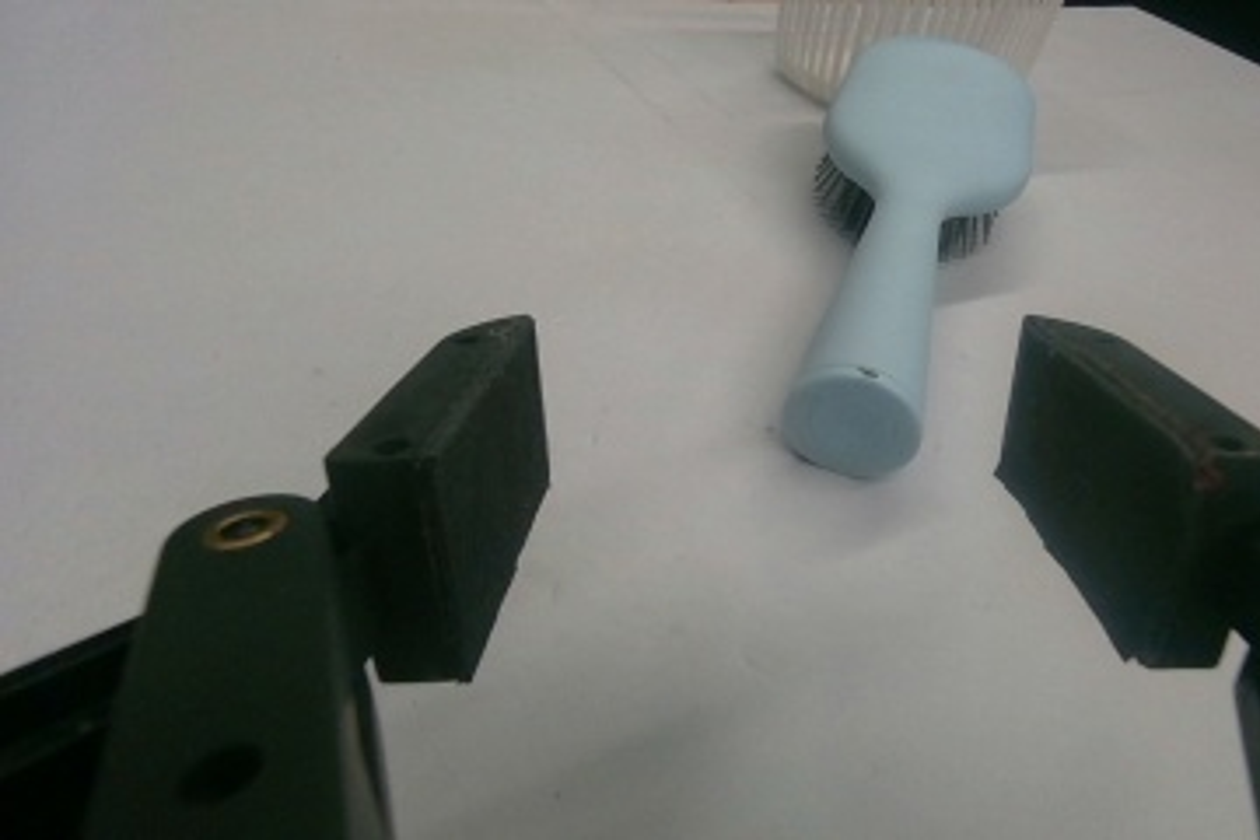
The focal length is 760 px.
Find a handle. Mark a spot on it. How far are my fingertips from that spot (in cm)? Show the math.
Where the fingertips would meet: at (776, 387), depth ≈ 10.8 cm
Handle: at (852, 411), depth ≈ 16.3 cm
Forward = object depth − fingertip depth = 16.3 − 10.8 = 5.5 cm
Right of the fingertips ≈ 1.9 cm
Down from the fingertips ≈ 0.3 cm
Total distance = √(forward² + right² + down²) = √(5.5² + 1.9² + 0.3²) = 5.8 cm
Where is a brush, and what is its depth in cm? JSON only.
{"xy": [929, 120], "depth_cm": 25.1}
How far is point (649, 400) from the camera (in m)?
0.184
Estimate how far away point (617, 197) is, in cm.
25.4
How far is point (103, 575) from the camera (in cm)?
12.5
